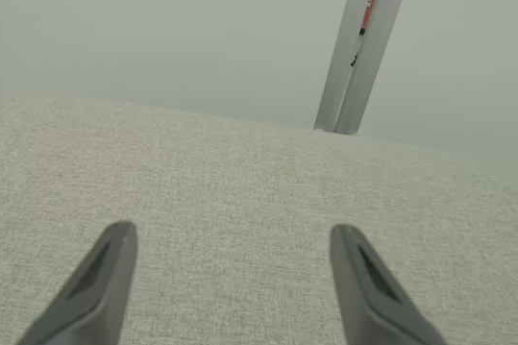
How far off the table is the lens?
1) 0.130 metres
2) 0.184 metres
2) 0.184 metres

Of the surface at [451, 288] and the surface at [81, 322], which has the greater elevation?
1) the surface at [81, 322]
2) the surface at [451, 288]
1) the surface at [81, 322]

